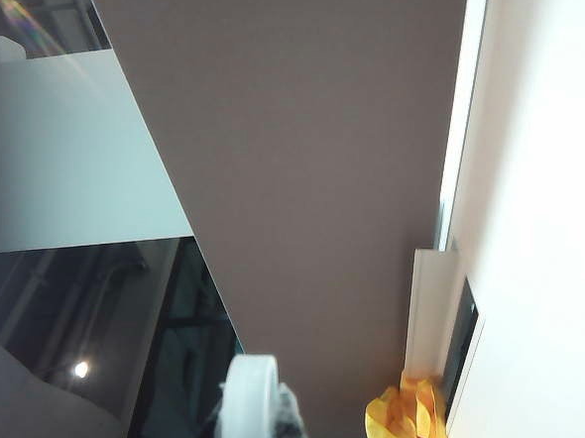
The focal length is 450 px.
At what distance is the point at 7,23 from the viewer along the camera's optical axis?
2.704m

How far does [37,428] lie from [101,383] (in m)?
1.094

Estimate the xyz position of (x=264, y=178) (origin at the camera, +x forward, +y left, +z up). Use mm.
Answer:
(524, 33, 47)

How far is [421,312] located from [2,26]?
3.028 meters

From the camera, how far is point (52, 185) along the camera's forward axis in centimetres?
223.2

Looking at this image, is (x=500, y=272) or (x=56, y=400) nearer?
(x=500, y=272)

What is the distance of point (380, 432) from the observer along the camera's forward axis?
2.618 feet

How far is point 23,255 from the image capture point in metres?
3.083

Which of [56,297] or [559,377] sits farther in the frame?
[56,297]

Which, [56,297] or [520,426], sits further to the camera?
[56,297]

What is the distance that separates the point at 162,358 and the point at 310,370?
11.731 feet

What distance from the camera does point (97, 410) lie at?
2856 millimetres

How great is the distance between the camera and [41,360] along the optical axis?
9.984 ft

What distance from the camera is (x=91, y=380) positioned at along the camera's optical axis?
11.071 ft

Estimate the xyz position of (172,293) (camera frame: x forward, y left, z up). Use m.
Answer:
(3.947, 1.048, -0.652)

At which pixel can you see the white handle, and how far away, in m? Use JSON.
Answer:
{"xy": [249, 408], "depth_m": 0.084}

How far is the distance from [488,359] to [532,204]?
0.717ft

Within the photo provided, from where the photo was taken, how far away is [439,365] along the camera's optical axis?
0.760m
